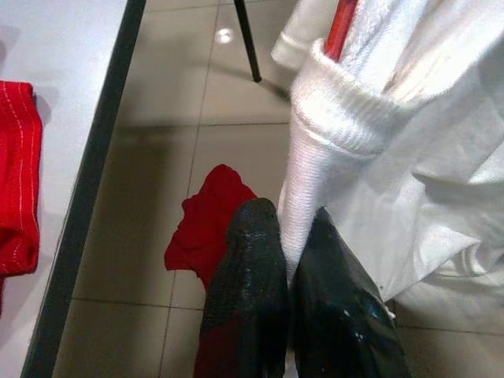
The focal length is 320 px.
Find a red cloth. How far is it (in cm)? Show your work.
Location: (197, 248)
Opposite edges: (183, 268), (234, 171)
Span in the image = √((234 − 183)² + (268 − 171)²) = 110 px
Actual span ≈ 31.5 cm
Depth = focal length × actual span / span in the image = 320 × 31.5 / 110 = 91.6 cm
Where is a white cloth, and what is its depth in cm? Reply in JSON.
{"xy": [375, 149], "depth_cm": 6.4}
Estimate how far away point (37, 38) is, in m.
0.222
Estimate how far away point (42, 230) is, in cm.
15.9
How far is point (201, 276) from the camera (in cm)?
86.2
